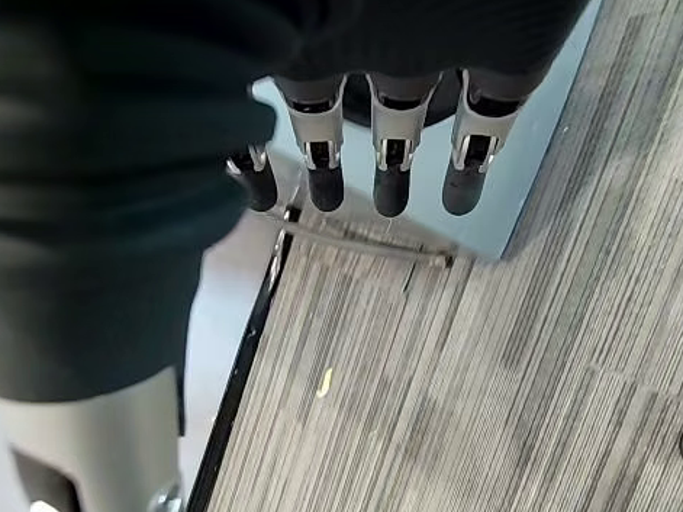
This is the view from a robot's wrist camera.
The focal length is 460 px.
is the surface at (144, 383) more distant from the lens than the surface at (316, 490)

no

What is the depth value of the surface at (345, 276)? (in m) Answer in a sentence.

The range from the camera to the surface at (345, 276) is 0.965m.

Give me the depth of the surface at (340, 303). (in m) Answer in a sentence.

Seen from the camera, the surface at (340, 303) lies at a depth of 0.962m.

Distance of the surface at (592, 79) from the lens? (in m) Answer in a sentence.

The camera is separated from the surface at (592, 79) by 0.706m.

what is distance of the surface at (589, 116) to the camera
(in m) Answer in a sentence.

From where the picture was taken, the surface at (589, 116) is about 0.695m away.

